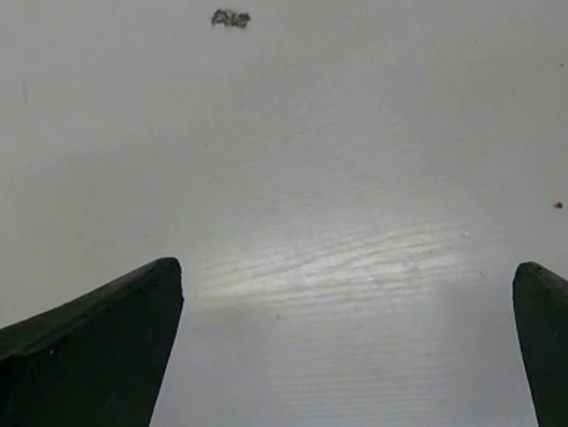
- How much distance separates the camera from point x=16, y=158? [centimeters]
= 45.3
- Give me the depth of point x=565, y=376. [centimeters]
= 10.4
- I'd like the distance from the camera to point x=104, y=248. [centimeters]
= 41.0
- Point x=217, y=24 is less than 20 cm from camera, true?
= no
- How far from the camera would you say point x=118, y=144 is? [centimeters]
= 41.4
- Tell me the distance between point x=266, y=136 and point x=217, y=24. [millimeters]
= 87
